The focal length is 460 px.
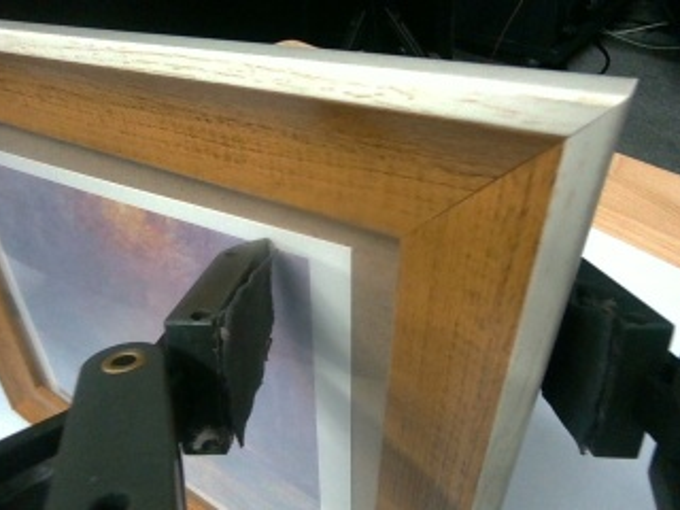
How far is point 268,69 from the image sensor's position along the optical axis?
0.076 m

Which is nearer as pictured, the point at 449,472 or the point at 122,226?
the point at 449,472

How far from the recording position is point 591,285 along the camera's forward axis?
0.262 ft

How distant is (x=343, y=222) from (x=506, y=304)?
0.032 m

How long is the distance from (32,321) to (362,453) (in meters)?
0.178

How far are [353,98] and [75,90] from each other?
7.5cm

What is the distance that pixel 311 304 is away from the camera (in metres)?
0.096

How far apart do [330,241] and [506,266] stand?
0.034 metres

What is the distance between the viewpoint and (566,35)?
1355 millimetres

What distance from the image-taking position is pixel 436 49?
1376 mm

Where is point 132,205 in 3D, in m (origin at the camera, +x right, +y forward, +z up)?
(-0.057, 0.128, 0.014)

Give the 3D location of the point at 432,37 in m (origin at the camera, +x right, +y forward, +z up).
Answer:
(0.274, 1.359, 0.645)

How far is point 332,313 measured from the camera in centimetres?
9.4

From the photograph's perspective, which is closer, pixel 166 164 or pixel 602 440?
pixel 602 440

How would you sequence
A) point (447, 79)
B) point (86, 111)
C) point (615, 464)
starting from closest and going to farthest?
point (447, 79), point (86, 111), point (615, 464)

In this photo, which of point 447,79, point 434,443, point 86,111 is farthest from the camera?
point 86,111

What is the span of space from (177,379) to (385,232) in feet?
0.133

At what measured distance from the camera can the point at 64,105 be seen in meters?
0.116

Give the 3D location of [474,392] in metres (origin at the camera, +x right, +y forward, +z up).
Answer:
(0.024, 0.080, -0.024)

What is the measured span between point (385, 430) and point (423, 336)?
0.087 ft

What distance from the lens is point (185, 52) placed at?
84 millimetres

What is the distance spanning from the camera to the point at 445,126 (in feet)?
0.209

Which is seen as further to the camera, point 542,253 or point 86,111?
point 86,111
